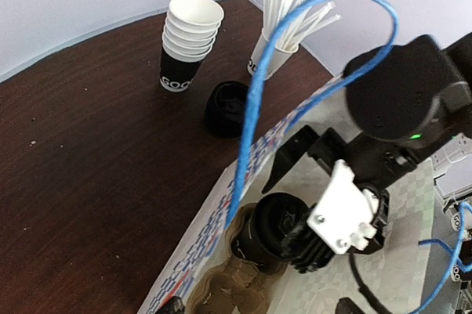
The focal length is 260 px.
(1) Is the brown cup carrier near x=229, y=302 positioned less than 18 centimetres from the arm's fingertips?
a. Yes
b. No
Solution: b.
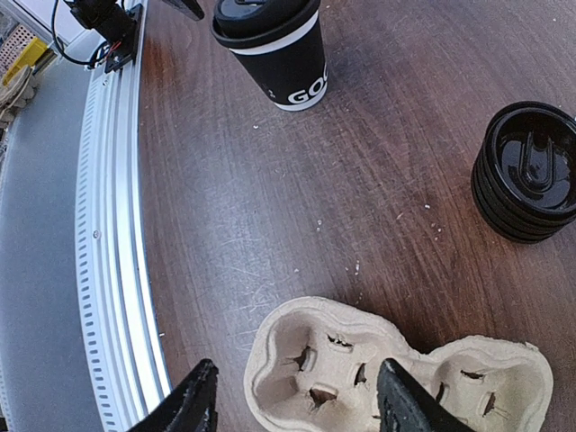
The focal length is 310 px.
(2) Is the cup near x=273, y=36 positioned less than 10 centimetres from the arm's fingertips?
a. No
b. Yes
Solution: a.
